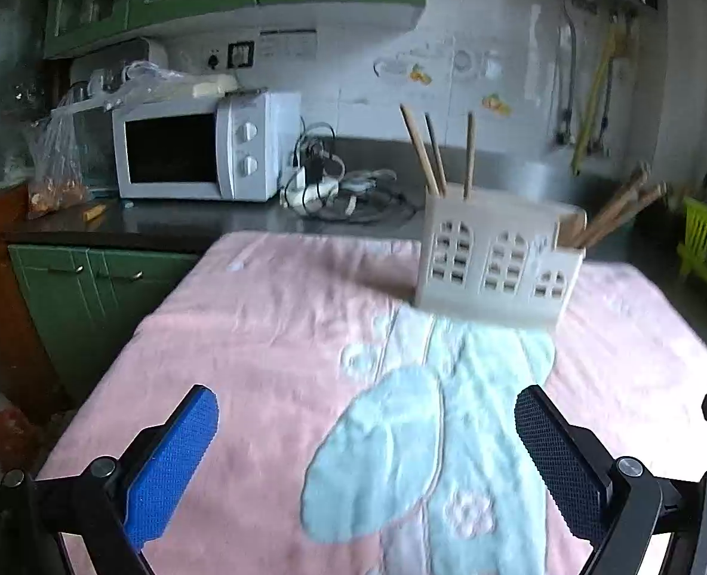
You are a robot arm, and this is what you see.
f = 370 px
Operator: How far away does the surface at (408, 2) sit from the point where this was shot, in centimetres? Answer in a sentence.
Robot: From the lens, the surface at (408, 2) is about 58.9 centimetres away.
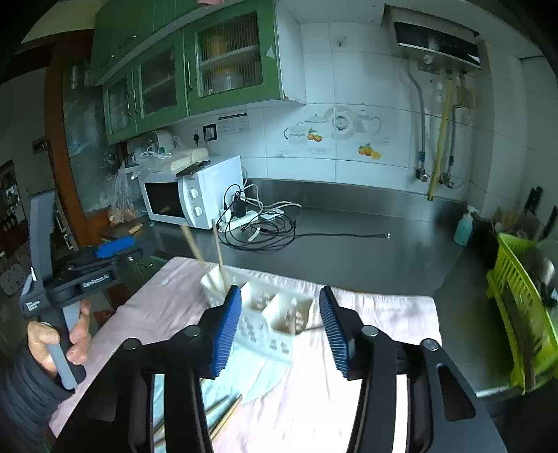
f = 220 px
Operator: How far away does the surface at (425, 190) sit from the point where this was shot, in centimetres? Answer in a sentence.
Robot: From the lens, the surface at (425, 190) is about 77.5 centimetres away.
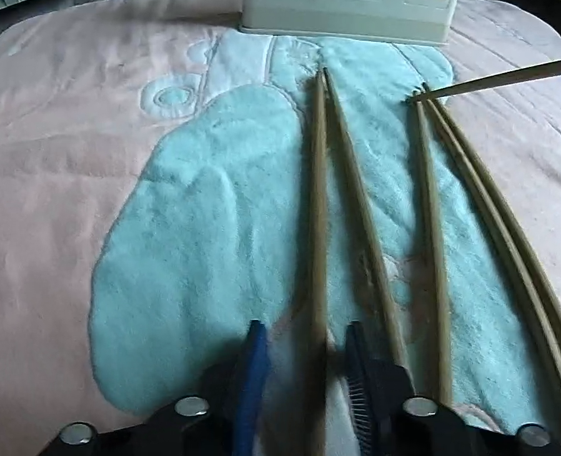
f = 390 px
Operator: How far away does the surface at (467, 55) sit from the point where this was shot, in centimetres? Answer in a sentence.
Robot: From the lens, the surface at (467, 55) is about 29.8 centimetres away.
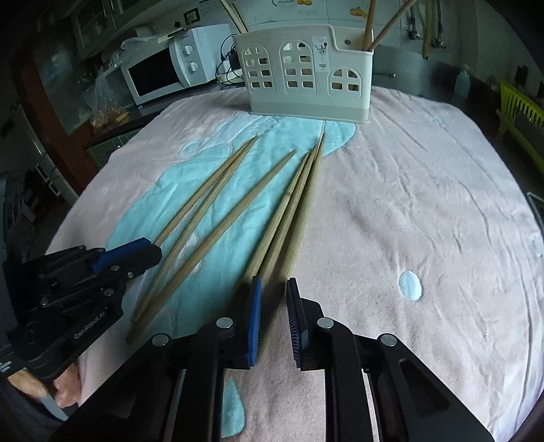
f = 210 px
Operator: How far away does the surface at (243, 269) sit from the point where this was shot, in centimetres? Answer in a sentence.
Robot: From the lens, the surface at (243, 269) is about 14.6 centimetres away.
